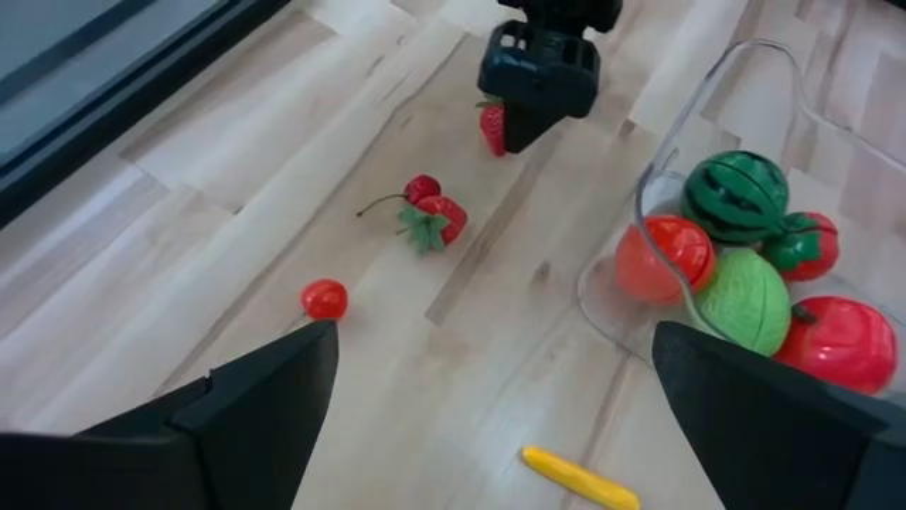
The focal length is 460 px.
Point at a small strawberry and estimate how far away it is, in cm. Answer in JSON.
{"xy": [435, 220], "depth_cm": 26.7}
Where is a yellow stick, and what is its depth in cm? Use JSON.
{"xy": [568, 473], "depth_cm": 24.1}
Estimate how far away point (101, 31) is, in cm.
135.4
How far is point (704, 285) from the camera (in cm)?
26.0
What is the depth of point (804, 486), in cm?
6.7
